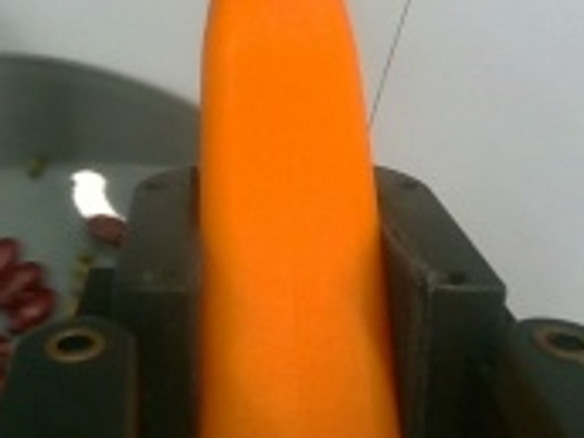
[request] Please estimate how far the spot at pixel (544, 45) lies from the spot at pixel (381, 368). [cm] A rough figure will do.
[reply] 20 centimetres
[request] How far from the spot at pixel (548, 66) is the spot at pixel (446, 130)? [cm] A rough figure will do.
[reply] 5 centimetres
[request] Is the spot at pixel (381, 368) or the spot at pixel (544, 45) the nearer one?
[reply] The spot at pixel (381, 368)
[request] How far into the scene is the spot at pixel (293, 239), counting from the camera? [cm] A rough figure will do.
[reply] 9 centimetres
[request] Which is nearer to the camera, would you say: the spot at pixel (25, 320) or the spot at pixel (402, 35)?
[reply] The spot at pixel (25, 320)
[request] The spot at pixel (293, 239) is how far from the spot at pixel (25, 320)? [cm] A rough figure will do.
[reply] 12 centimetres
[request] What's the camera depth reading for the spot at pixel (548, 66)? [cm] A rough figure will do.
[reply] 25 centimetres
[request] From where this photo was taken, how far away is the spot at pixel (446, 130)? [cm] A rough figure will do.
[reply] 24 centimetres
